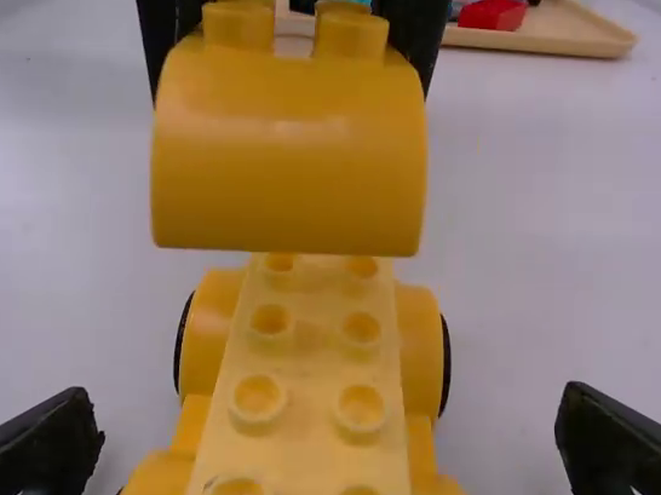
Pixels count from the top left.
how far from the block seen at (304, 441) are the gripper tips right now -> 1.2 in.
